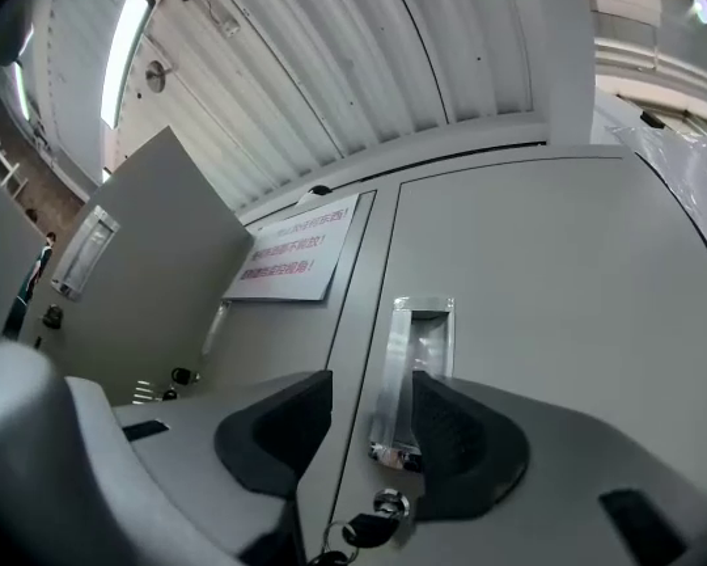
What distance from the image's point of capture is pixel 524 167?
0.446 ft

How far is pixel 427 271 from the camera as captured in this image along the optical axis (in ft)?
0.453

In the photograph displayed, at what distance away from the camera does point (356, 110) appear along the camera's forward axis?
0.955m

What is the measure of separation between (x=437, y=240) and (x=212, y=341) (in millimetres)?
311

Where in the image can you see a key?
[364,528]

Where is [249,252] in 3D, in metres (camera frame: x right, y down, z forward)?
(-0.183, -0.053, 0.328)

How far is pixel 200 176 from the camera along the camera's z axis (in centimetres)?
25.8

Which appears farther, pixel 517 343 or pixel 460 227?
pixel 460 227

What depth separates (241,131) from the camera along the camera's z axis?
46.66 inches

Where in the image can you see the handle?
[409, 363]

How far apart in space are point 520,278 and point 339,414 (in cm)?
14.5

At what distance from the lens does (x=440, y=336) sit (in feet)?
0.370

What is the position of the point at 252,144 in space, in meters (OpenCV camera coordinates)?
(-0.814, -1.071, 1.285)

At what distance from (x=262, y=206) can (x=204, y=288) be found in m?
1.605

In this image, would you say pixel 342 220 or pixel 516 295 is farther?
pixel 342 220

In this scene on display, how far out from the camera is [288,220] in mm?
312

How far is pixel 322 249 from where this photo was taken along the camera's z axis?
0.213 m
